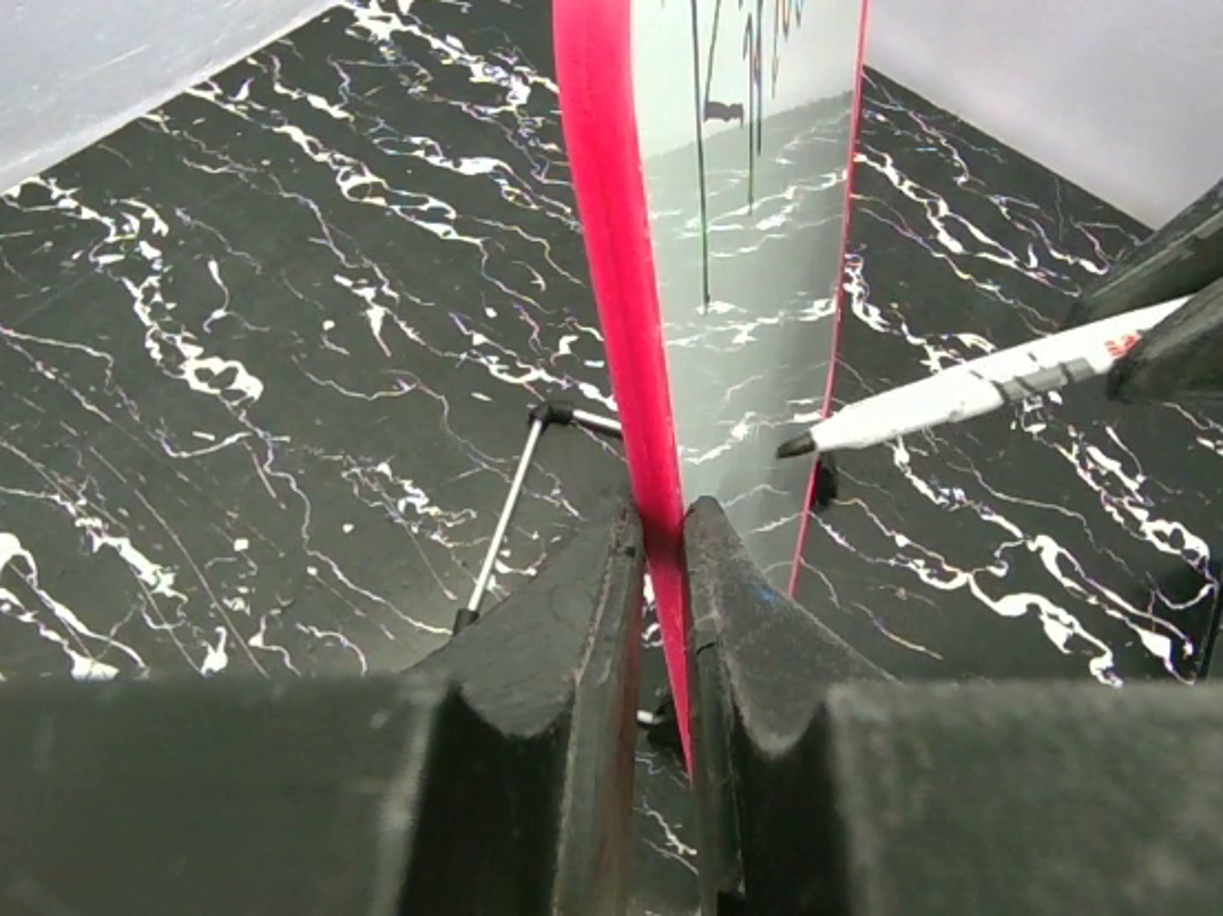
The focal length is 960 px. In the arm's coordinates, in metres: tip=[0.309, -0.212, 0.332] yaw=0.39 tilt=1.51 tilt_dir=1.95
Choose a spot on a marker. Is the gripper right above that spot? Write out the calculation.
Marker: pixel (1067, 357)
Spot straight below the gripper: (499, 868)
Error right in the picture ~ 0.075 m
Error up in the picture ~ 0.038 m
Picture right, in the arm's axes = (cos(yaw), sin(yaw)) = (cos(0.39), sin(0.39)) = (0.925, 0.380)
Picture up, in the arm's axes = (-sin(yaw), cos(yaw)) = (-0.380, 0.925)
Move = error right * picture right + error up * picture up = 0.075 * (0.925, 0.380) + 0.038 * (-0.380, 0.925) = (0.055, 0.064) m
Target = tip + move = (0.309, -0.212) + (0.055, 0.064) = (0.364, -0.148) m
Length of the move = sqrt(0.055**2 + 0.064**2) = 0.084 m
Lined up (within 0.02 m)? 0.084 >= 0.02, so no
